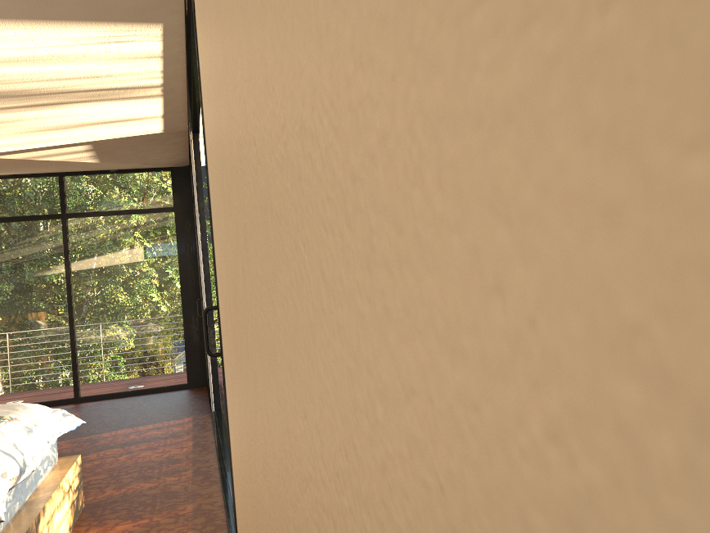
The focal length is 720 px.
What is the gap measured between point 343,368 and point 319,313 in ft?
0.14

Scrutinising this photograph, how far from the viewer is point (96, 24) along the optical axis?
3.63 metres

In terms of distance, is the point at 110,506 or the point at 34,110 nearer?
the point at 110,506

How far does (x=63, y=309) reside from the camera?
7.97 m

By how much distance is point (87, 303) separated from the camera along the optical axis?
26.3ft

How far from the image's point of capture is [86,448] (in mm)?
5451

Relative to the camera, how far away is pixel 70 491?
3.55 metres

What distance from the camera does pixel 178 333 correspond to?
8215mm

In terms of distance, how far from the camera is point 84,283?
26.3 ft

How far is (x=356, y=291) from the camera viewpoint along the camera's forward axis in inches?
8.6

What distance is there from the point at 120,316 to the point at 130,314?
102mm

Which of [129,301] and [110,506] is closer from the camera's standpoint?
[110,506]

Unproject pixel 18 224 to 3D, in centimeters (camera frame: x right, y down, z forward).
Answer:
(-357, -45, 791)

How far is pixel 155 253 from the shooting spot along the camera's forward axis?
819 centimetres

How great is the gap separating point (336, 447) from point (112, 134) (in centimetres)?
616

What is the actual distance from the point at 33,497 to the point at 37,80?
2.38 metres

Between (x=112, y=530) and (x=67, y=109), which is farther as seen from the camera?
(x=67, y=109)

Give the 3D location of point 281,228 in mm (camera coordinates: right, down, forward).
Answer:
(-38, -20, 383)

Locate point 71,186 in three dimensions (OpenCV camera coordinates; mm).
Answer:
(-3072, -876, 8029)

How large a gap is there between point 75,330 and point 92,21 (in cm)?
509

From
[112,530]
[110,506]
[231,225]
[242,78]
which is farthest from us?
[110,506]

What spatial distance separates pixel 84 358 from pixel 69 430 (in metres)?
4.46

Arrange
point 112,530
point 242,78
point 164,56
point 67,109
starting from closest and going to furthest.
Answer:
point 242,78 → point 112,530 → point 164,56 → point 67,109
